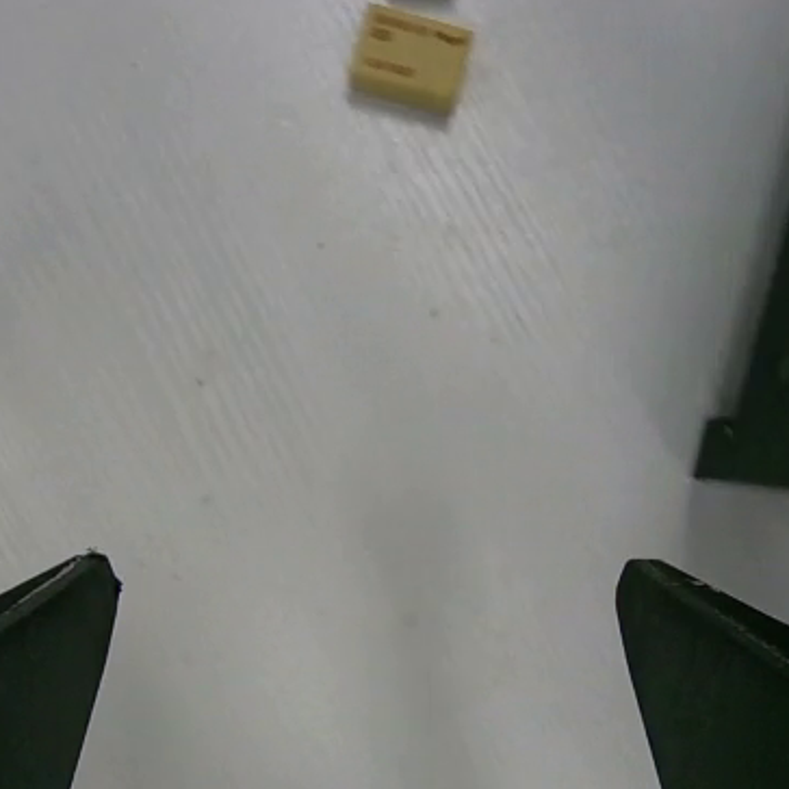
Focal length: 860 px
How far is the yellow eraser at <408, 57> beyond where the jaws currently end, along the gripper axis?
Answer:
Approximately 16.4 cm
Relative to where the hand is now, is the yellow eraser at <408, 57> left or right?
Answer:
Right
